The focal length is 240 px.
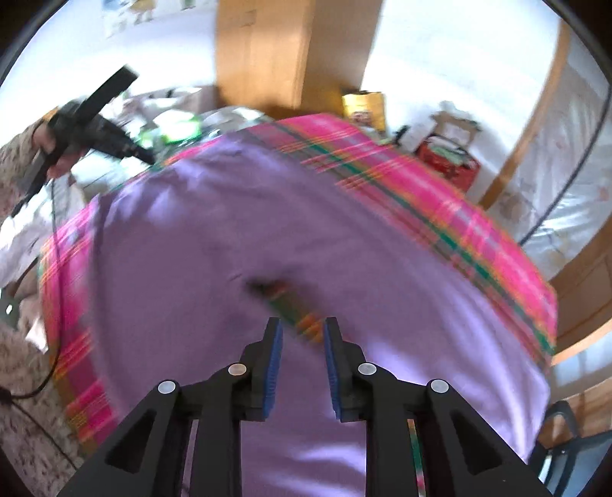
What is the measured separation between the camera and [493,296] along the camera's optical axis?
27.3 centimetres

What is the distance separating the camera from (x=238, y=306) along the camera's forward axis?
0.211 meters

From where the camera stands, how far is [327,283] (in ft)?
0.797

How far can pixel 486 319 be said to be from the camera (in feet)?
0.794

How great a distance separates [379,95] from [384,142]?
0.905 m

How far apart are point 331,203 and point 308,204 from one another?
30 mm

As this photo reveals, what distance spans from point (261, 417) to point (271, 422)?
0.125 meters

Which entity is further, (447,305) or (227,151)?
(227,151)

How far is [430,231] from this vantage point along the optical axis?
12.86 inches

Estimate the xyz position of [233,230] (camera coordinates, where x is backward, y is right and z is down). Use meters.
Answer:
(-0.265, -0.084, -0.037)

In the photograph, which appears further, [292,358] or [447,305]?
[447,305]

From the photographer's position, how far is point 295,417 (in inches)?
6.51

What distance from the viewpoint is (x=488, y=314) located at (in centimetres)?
24.8

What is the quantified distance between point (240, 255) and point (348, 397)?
20.5 centimetres

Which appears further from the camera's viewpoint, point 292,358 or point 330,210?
point 330,210

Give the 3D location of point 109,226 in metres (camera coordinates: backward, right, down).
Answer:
(-0.240, -0.271, -0.050)

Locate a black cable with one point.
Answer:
[60, 345]

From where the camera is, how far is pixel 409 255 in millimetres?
280
